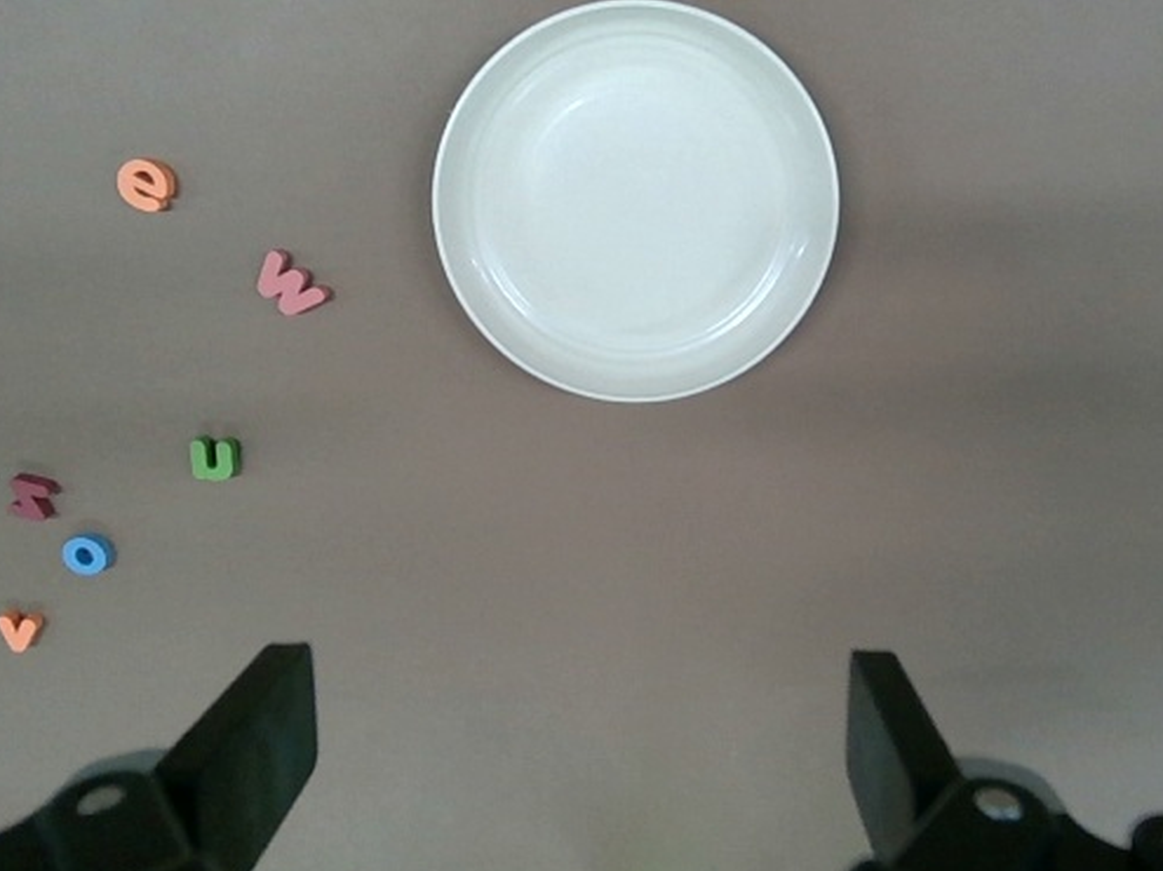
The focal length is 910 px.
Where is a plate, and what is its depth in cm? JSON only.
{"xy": [635, 170], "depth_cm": 45.7}
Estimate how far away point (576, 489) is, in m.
0.518
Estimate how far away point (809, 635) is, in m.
0.546
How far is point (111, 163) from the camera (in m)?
0.464
